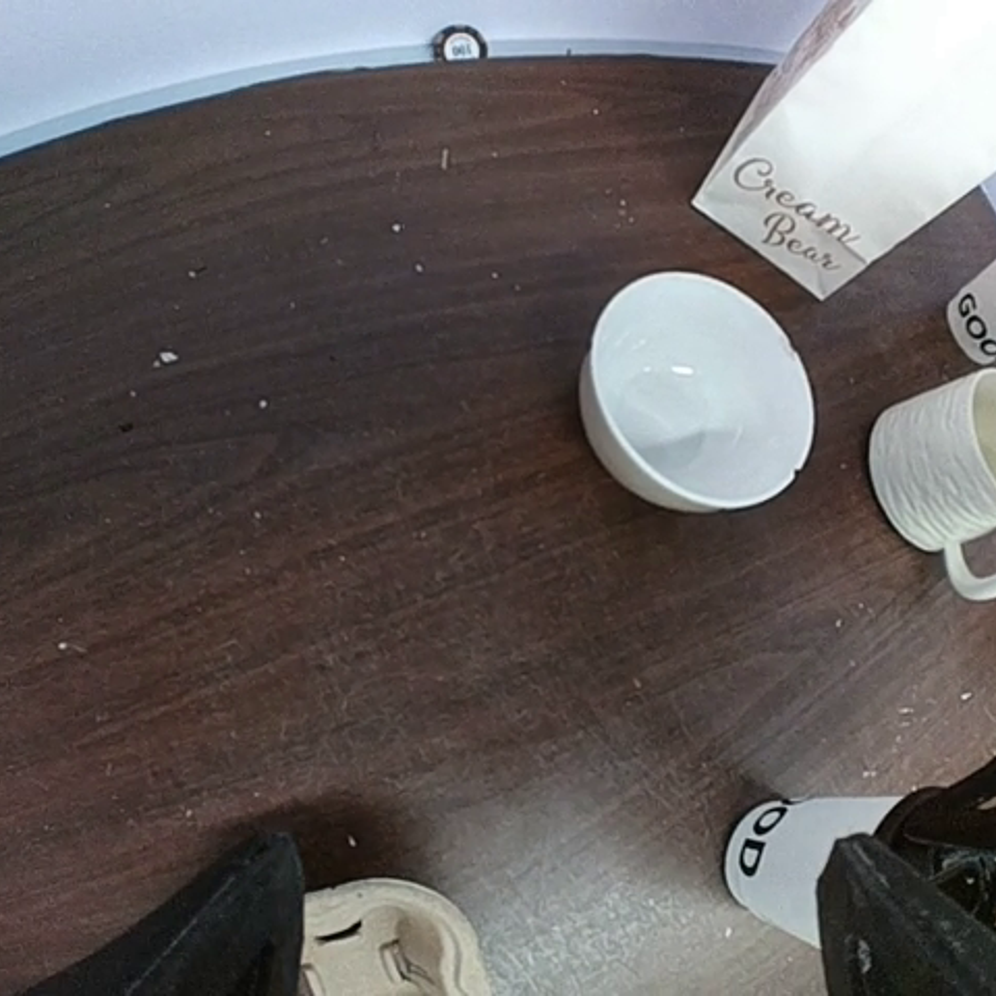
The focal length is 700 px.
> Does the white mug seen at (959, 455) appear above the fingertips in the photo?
Yes
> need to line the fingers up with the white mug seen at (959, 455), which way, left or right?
Right
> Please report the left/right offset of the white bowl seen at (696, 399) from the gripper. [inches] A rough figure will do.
Right: 3 in
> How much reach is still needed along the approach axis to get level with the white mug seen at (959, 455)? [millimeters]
266 mm
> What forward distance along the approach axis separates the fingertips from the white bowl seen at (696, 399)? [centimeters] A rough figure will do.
29 cm
